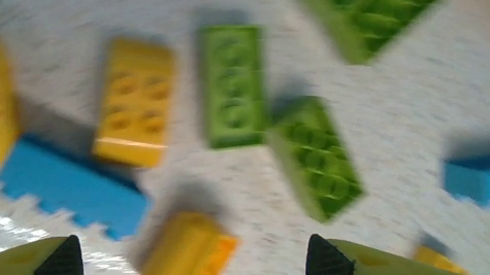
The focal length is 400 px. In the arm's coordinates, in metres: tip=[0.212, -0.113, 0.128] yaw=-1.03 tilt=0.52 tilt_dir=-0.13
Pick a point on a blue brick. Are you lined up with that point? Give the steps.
Blue brick: at (67, 183)
Where the gripper would land: (121, 166)
Gap right in the picture ≈ -0.026 m
Gap up in the picture ≈ -0.001 m
Picture right, in the arm's axes = (cos(yaw), sin(yaw)) = (cos(-1.03), sin(-1.03)) = (0.515, -0.857)
Picture up, in the arm's axes = (-sin(yaw), cos(yaw)) = (0.857, 0.515)
Move = gap right * picture right + gap up * picture up = -0.026 * (0.515, -0.857) + (-0.001) * (0.857, 0.515) = (-0.014, 0.022) m
Goal = tip + move = (0.212, -0.113) + (-0.014, 0.022) = (0.198, -0.091) m
Length of the move = sqrt((-0.014)^2 + 0.022^2) = 0.026 m
Lined up (within 0.02 m)? 0.026 >= 0.02, so no
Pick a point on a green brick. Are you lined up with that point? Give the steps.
Green brick: at (234, 106)
Where the gripper would land: (121, 166)
Gap right in the picture ≈ 0.058 m
Gap up in the picture ≈ 0.029 m
Picture right, in the arm's axes = (cos(yaw), sin(yaw)) = (cos(-1.03), sin(-1.03)) = (0.515, -0.857)
Picture up, in the arm's axes = (-sin(yaw), cos(yaw)) = (0.857, 0.515)
Move = gap right * picture right + gap up * picture up = 0.058 * (0.515, -0.857) + 0.029 * (0.857, 0.515) = (0.055, -0.035) m
Goal = tip + move = (0.212, -0.113) + (0.055, -0.035) = (0.267, -0.148) m
Length of the move = sqrt(0.055^2 + (-0.035)^2) = 0.065 m
Lined up (within 0.02 m)? 0.065 >= 0.02, so no
